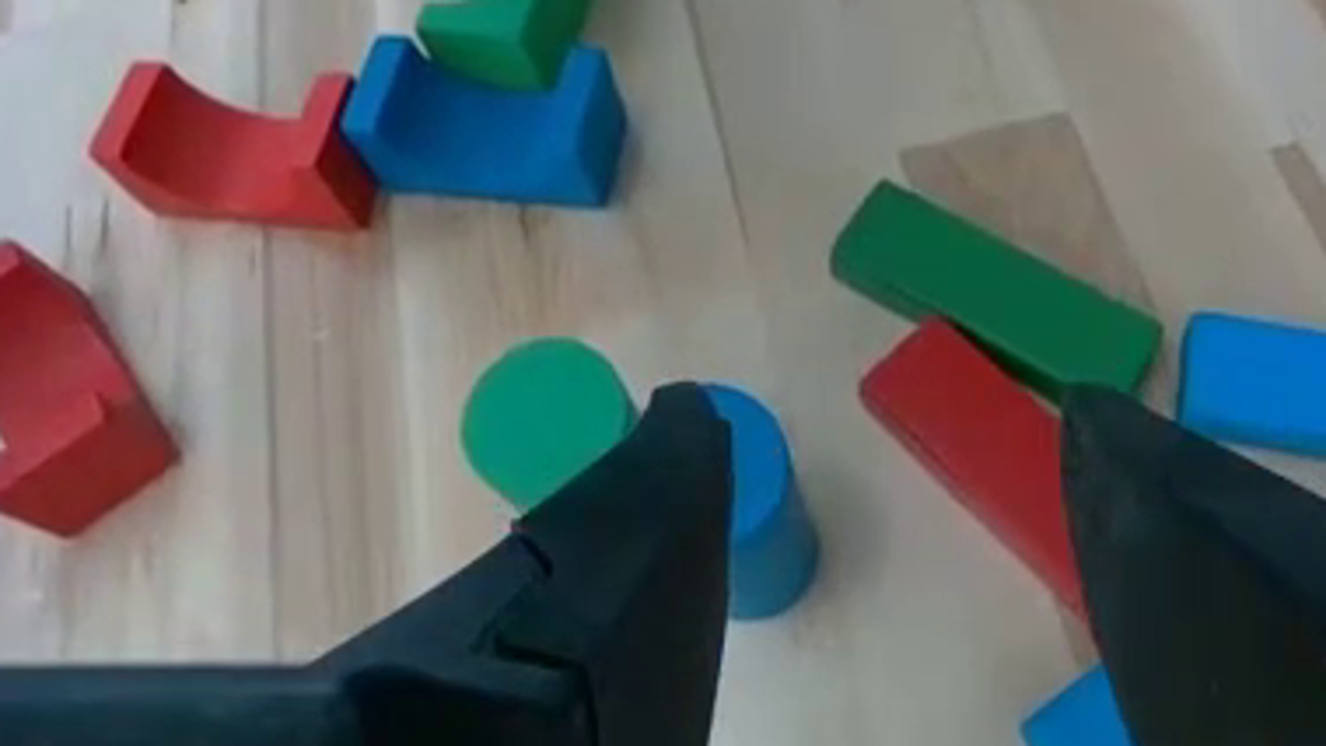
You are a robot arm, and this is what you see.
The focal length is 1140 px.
Prompt: The green bar at (925, 260) is not as close as the red arch block at (215, 162) to which side edge of the photo, left or right?
Response: left

Prompt: Rotating the picture 90 degrees counterclockwise, which would sit farther right, the blue cylinder at (774, 537) or the green bar at (925, 260)?
Response: the blue cylinder

Prompt: Suppose a cable pulls the red arch block at (215, 162) and the blue cylinder at (774, 537) toward the lens at the same speed. Does the red arch block at (215, 162) arrive first?
Response: no

Prompt: Were the photo printed and hung upside down on a wall, which of the blue cylinder at (774, 537) or the red arch block at (215, 162) would be seen nearer the ceiling?
Response: the blue cylinder

Prompt: Would it be correct to say the blue cylinder at (774, 537) sits farther from the lens than the red arch block at (215, 162)?
Response: no

Prompt: On a mirror-reversed display of this view, which side of the blue cylinder at (774, 537) would the red arch block at (215, 162) show up on, right or left?
Response: right

